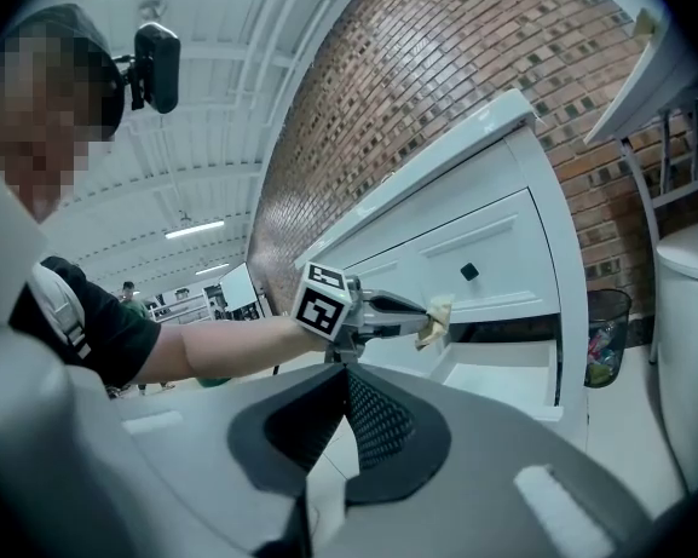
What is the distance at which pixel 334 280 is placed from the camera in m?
0.25

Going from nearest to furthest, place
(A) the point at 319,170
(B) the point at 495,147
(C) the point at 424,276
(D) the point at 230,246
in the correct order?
1. (B) the point at 495,147
2. (C) the point at 424,276
3. (A) the point at 319,170
4. (D) the point at 230,246

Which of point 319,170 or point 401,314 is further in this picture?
point 319,170

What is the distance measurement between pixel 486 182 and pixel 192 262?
5806 millimetres

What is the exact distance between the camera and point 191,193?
8.124ft

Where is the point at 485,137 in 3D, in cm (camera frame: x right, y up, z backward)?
(22.8, 23.3, -21.4)

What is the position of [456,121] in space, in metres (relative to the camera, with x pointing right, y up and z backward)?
(0.460, 0.664, -0.562)

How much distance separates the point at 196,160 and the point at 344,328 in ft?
11.46

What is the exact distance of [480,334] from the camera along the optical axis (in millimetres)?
542

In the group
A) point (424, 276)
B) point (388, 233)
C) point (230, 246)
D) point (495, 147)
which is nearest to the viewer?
point (495, 147)

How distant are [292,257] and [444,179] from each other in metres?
2.33

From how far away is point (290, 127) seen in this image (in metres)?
1.61

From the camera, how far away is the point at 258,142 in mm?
2177

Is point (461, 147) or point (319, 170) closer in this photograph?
point (461, 147)

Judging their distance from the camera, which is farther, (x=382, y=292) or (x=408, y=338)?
(x=408, y=338)

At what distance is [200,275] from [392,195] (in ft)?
19.34

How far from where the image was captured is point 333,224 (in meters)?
1.50

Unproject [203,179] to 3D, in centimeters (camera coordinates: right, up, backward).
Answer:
(-234.3, 160.0, -225.3)

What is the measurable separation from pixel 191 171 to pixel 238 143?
0.94 meters

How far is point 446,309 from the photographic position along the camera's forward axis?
0.25 m

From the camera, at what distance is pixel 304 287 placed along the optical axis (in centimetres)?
22.0

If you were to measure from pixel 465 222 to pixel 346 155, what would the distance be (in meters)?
1.14

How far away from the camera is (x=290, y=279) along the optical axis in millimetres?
2700
